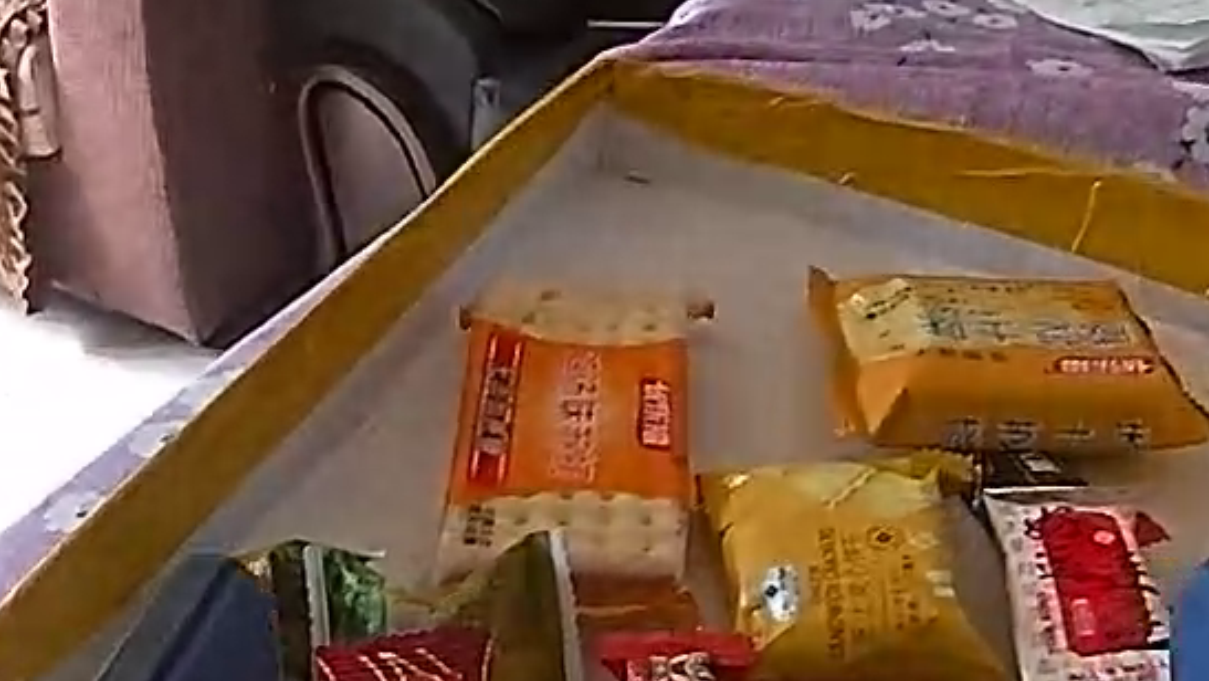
[request] If the yellow snack pack at (942, 363) were moved to the other side of the orange cracker pack at (573, 385), which way would it travel in the picture, left or right?
[reply] Left
[request] If the yellow snack pack at (942, 363) were nudged toward the picture's centre line, which way would it travel, left or right?
[reply] Left
